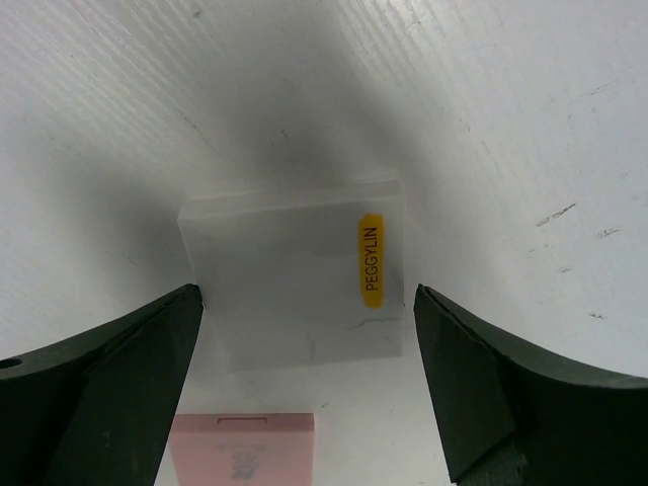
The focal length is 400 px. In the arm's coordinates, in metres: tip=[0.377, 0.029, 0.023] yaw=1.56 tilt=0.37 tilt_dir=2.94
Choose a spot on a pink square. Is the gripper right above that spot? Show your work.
Pink square: pixel (217, 450)
Where the gripper would land: (307, 292)
Offset right in the picture ~ -0.049 m
Offset up in the picture ~ -0.104 m
Picture right, in the arm's axes = (cos(yaw), sin(yaw)) = (cos(1.56), sin(1.56)) = (0.011, 1.000)
Picture up, in the arm's axes = (-sin(yaw), cos(yaw)) = (-1.000, 0.011)
Move = offset right * picture right + offset up * picture up = -0.049 * (0.011, 1.000) + (-0.104) * (-1.000, 0.011) = (0.103, -0.050) m
Goal = tip + move = (0.377, 0.029) + (0.103, -0.050) = (0.480, -0.021) m
Length of the move = sqrt(0.103**2 + (-0.050)**2) = 0.114 m
Lined up (within 0.02 m)? 0.114 >= 0.02, so no
